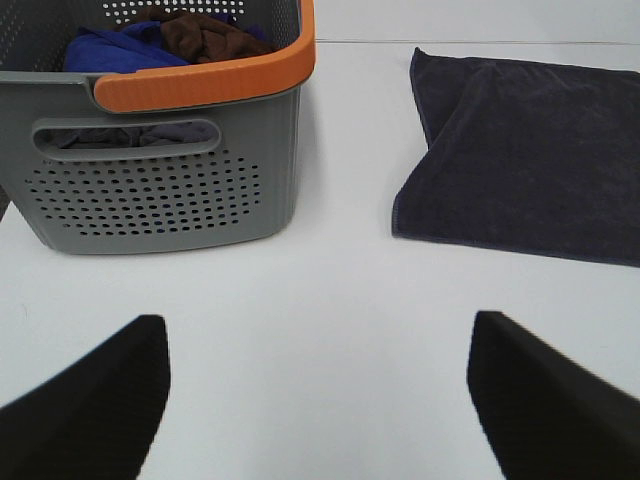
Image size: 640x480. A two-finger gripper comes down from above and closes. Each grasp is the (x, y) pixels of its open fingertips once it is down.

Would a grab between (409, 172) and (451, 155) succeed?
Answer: No

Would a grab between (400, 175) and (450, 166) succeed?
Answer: No

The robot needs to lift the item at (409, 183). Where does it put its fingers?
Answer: [[414, 157], [447, 170]]

